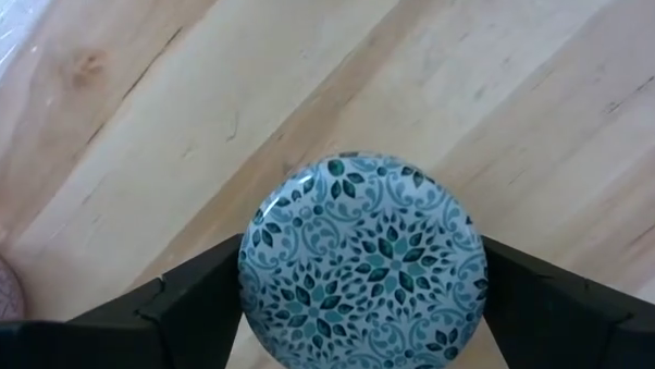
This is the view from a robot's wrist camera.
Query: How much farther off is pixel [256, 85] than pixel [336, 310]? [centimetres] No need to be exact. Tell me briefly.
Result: That's about 3 cm.
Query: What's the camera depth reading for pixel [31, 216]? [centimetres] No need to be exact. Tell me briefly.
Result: Somewhere near 13 cm.
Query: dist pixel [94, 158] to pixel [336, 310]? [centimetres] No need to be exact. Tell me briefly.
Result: About 10 cm.
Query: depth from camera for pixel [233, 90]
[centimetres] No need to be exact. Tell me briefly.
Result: 12 cm, roughly.
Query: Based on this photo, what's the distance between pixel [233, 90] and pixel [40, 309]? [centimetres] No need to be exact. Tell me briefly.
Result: About 11 cm.
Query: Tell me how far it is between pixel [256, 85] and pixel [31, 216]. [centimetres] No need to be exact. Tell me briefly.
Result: Roughly 10 cm.
